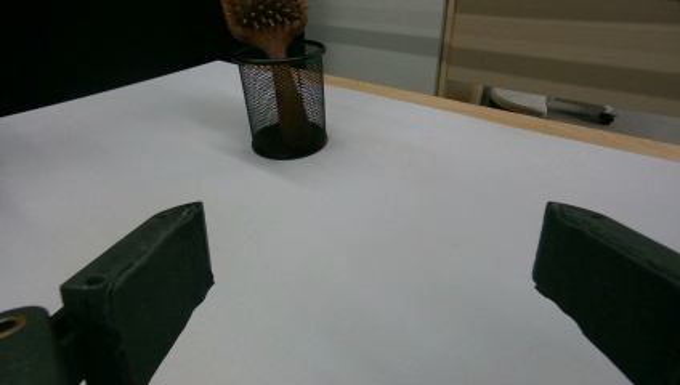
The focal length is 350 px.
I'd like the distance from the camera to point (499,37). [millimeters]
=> About 1289 mm.
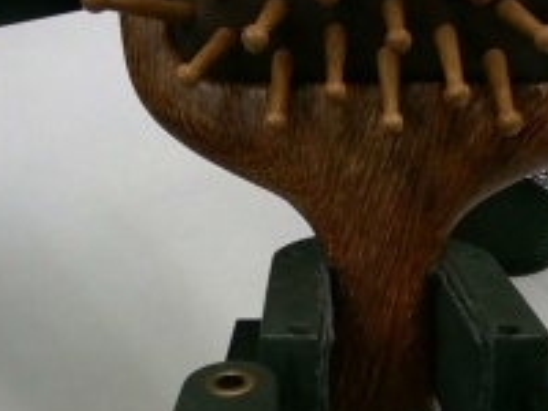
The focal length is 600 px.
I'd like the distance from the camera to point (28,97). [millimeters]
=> About 400 mm.
